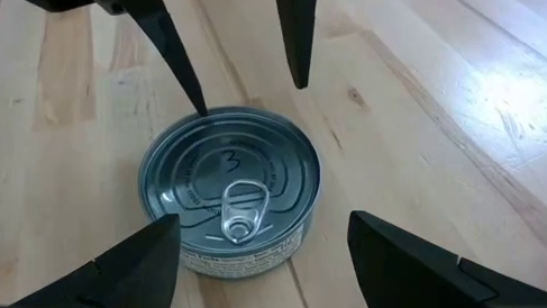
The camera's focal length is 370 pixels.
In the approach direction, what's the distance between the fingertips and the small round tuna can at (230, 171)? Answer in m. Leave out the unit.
0.072

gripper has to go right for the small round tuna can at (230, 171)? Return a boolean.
false

